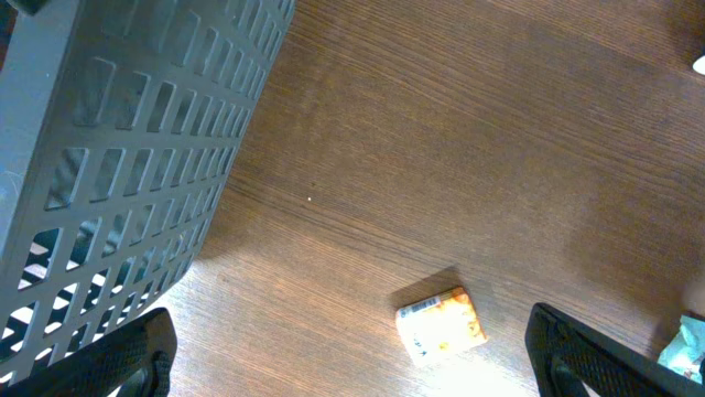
The approach depth from the fingertips to the grey slatted basket seen at (133, 76) is about 8.8 cm.
The up/down offset of the grey slatted basket seen at (133, 76) from the tool axis, in the gripper's own frame, is 5.3 cm up.
To line the gripper up with the grey slatted basket seen at (133, 76), it needs to move 9.3 cm left.
